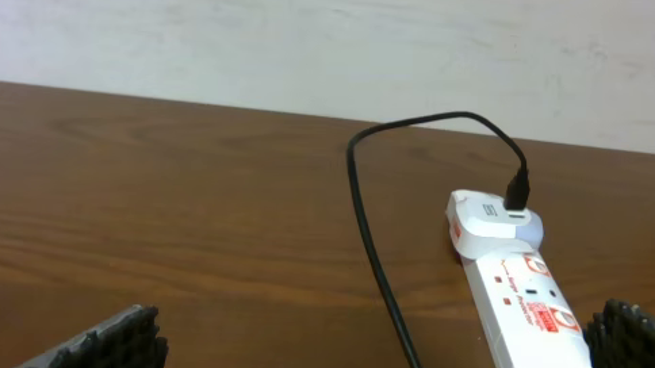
Zoomed in at the top of this image and scrolling down, which of the white adapter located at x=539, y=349 or the black plug comes into view first?
the black plug
Which side of the photo, bottom or top, should a crop start from so that the white adapter disappears before the black plug?
bottom
If the black plug were pushed farther away from the gripper in the camera view, which side of the gripper would it end up on, right or left?
right
If the white adapter slid sideways at a constant speed, which way, right or left, would get it out of the photo sooner?
right
